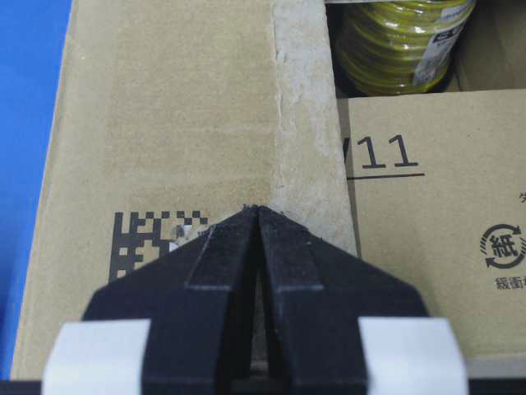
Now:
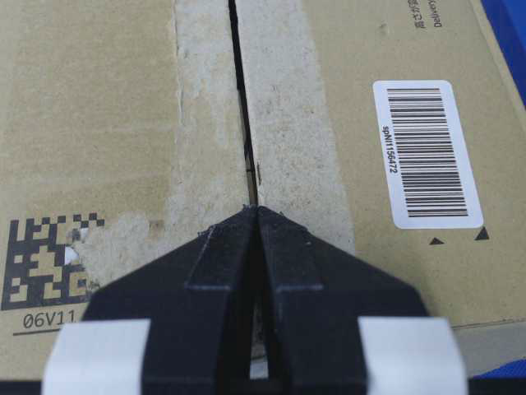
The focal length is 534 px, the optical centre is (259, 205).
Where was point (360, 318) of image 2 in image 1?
on the gripper
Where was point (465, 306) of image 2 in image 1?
out of view
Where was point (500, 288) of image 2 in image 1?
out of view
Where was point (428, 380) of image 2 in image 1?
on the gripper
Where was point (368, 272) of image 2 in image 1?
on the gripper
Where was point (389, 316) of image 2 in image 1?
on the gripper
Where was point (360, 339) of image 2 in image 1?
on the gripper
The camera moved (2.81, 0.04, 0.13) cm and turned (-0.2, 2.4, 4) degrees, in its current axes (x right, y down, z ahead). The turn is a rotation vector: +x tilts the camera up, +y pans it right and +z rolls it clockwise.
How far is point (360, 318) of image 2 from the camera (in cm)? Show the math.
In image 1: it moves with the camera, so can't triangulate
Depth ≈ 7.5 cm
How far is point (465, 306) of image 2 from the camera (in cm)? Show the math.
In image 1: out of view, so can't triangulate
Depth ≈ 16.7 cm
